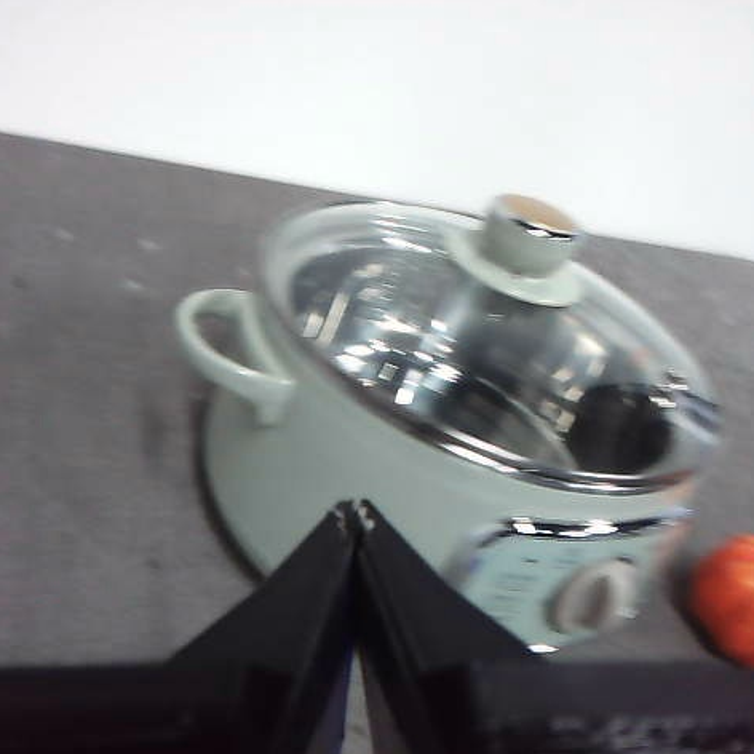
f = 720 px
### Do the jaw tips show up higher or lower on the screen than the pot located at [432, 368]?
lower

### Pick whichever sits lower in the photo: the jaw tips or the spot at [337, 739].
the spot at [337, 739]

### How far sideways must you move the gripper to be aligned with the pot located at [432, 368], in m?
0.052 metres to the right

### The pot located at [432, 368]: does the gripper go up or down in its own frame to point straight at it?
down

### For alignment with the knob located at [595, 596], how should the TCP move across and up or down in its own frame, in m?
0.098 metres to the right / 0.115 metres down

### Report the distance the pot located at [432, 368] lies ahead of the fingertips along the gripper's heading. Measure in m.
0.334 metres

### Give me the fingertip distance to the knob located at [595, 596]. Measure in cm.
19.9 centimetres

